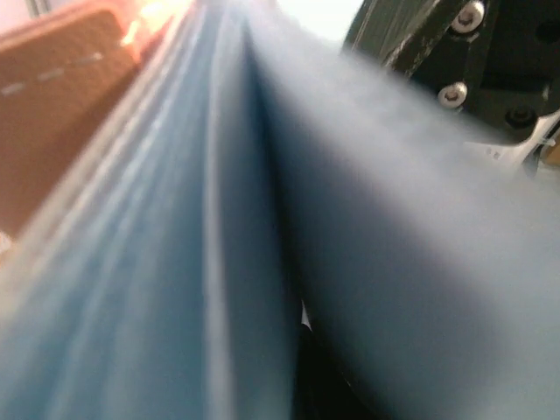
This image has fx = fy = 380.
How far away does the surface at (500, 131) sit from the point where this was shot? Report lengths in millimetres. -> 116mm
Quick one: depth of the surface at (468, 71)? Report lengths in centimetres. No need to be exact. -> 10cm
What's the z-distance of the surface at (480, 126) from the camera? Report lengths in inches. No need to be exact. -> 5in
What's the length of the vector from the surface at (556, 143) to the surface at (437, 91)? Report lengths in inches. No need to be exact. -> 35in
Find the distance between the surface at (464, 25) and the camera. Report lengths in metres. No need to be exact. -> 0.10m
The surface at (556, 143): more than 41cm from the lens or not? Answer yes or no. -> yes
